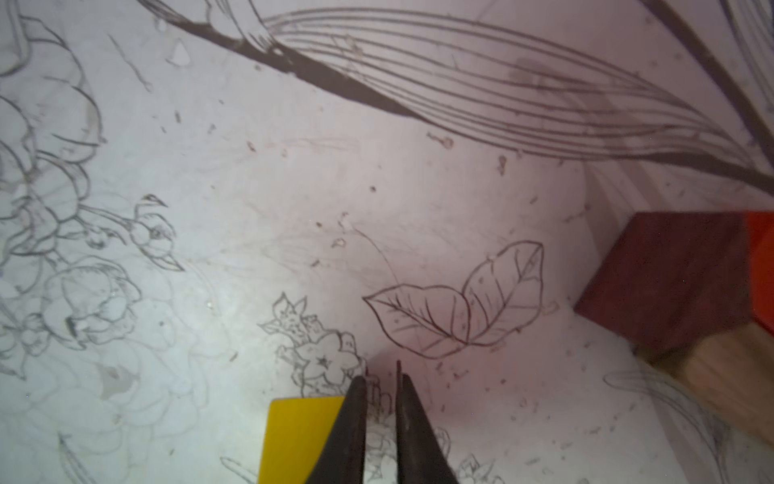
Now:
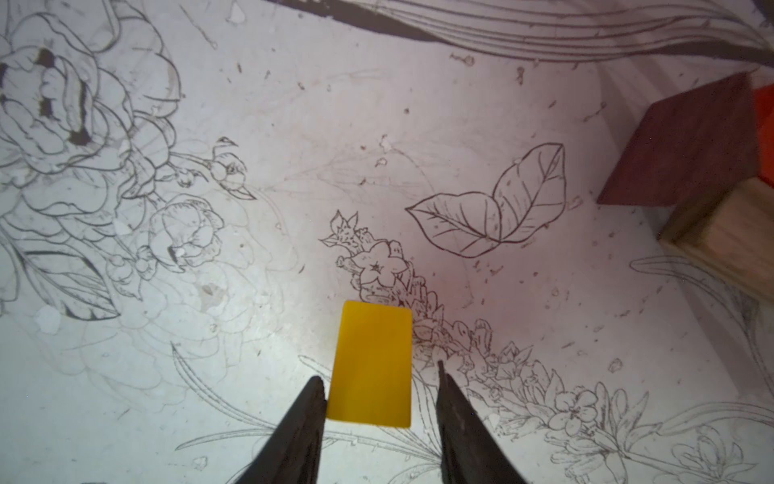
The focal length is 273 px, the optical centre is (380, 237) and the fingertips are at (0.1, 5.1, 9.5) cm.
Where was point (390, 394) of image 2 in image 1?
out of view
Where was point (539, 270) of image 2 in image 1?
[508, 377]
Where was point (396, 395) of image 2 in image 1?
out of view
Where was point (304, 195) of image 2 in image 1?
[244, 272]
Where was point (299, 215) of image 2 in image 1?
[236, 294]
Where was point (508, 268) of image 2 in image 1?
[474, 373]
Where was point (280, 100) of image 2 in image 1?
[225, 160]
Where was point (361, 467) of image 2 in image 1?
out of view
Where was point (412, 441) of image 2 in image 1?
out of view
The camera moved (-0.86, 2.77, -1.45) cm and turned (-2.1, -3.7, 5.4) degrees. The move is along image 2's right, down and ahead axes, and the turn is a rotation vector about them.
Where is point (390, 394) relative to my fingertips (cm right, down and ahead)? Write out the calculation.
Same point in image 1: out of view, so can't triangulate
Depth ≈ 9.2 cm
Right of the camera ≈ 0.3 cm
Down from the camera ≈ 5.0 cm
From the fingertips = (right, down, depth) - fingertips = (0.3, 5.0, 9.2) - (0.1, 5.1, 9.5) = (0.2, -0.1, -0.3) cm
Between the fingers? yes
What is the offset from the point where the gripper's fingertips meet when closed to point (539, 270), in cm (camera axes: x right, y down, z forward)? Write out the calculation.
Same point in image 1: (508, 377)
Lens distortion: small
With the camera's turn undone = (508, 377) rotated by (2.1, 3.7, -5.4) degrees = (540, 356)
Disparity in y = 356 - 270 = 86 px
Pixels from centre = 356 - 237 = 119 px
Depth = (focal length × move down - pixels from centre × move ahead) / disparity = (273 × 2.77 - 119 × (-1.45)) / 86 = (756.21 - (-172.55)) / 86 = 928.76 / 86 = 10.8 cm
Right of the camera = (x - centre x) × depth / focal length = (539 - 380) × 10.8 / 273 = 6.3 cm
Down from the camera = (y - centre y) × depth / focal length = (270 - 237) × 10.8 / 273 = 1.3 cm
From the fingertips = (right, down, depth) - fingertips = (6.3, 1.3, 10.8) - (0.1, 5.1, 9.5) = (6.2, -3.8, 1.3) cm
Between the fingers? no
